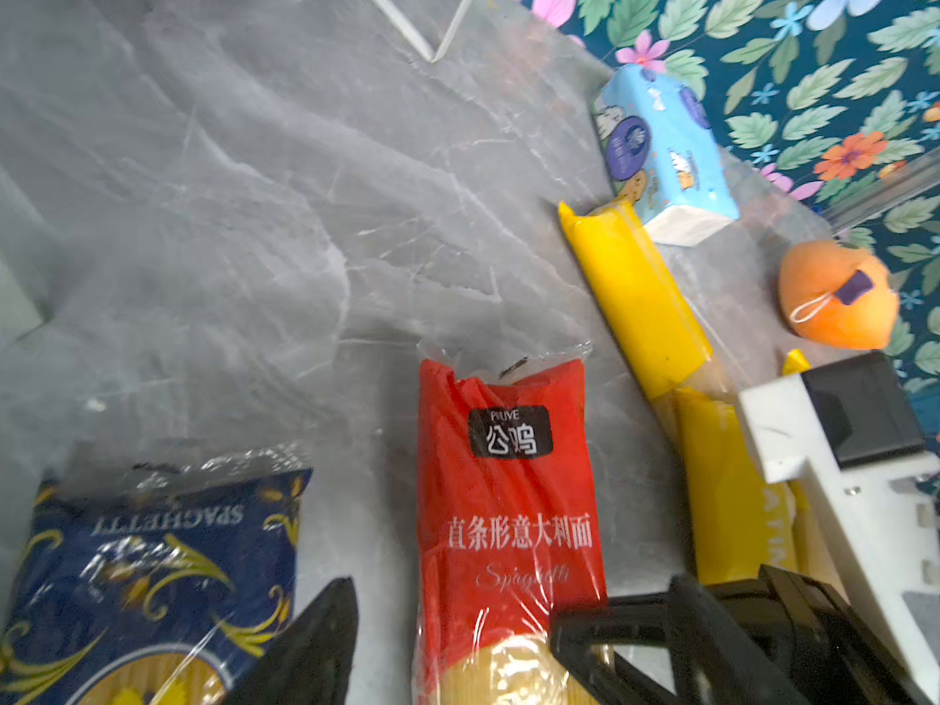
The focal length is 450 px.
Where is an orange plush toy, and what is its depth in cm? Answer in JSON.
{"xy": [837, 295], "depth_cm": 43.9}
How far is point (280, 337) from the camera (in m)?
0.213
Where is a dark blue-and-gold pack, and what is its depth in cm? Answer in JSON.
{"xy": [154, 580], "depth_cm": 14.0}
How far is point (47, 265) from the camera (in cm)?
17.5
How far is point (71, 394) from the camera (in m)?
0.167
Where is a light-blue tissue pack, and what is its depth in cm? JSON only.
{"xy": [651, 120], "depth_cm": 37.4}
